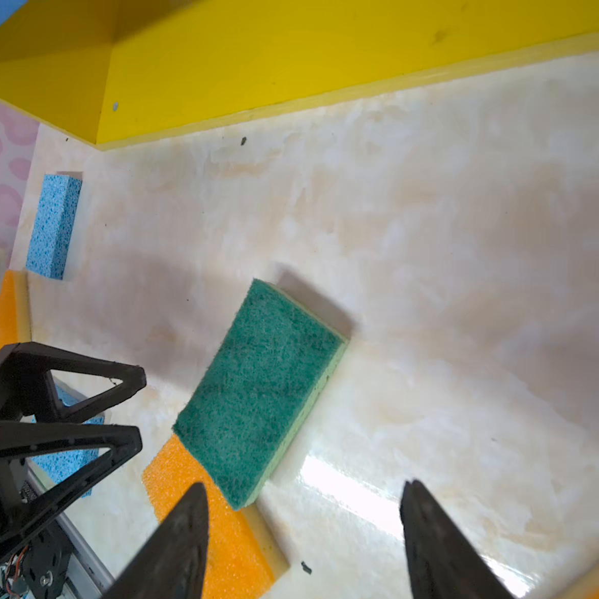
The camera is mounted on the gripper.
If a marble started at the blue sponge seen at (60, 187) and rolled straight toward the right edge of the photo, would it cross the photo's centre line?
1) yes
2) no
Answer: 1
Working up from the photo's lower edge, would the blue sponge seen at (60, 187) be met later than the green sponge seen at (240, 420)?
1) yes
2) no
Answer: 1
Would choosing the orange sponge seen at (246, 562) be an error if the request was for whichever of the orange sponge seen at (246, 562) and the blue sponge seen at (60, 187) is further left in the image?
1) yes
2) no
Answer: 1
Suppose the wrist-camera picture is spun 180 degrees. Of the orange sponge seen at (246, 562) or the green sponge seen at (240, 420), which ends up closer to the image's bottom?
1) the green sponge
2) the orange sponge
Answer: 1
